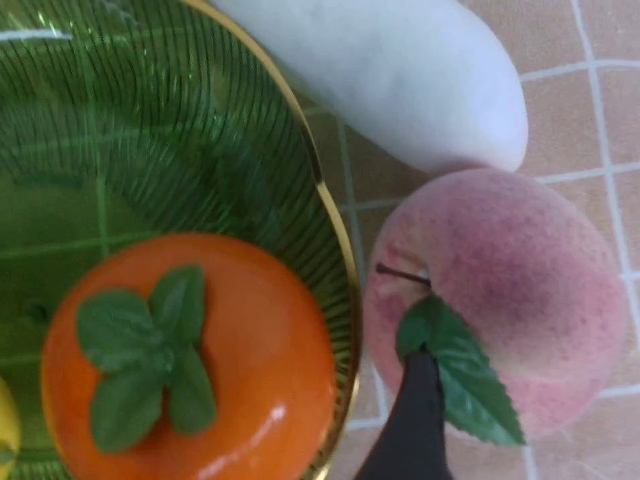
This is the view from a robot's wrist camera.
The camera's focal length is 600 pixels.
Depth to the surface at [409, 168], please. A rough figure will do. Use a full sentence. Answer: Seen from the camera, the surface at [409, 168] lies at a depth of 24 cm.
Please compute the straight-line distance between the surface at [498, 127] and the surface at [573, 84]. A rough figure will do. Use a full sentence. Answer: The actual distance between the surface at [498, 127] and the surface at [573, 84] is close to 8 cm.
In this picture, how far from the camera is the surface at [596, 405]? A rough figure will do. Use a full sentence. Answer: The estimated depth of the surface at [596, 405] from the camera is 22 cm.
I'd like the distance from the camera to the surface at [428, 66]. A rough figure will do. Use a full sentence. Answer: The surface at [428, 66] has a depth from the camera of 18 cm.
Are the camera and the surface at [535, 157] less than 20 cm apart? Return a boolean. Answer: False
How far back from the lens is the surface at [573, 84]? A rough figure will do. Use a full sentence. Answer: The surface at [573, 84] lies at roughly 24 cm from the camera.
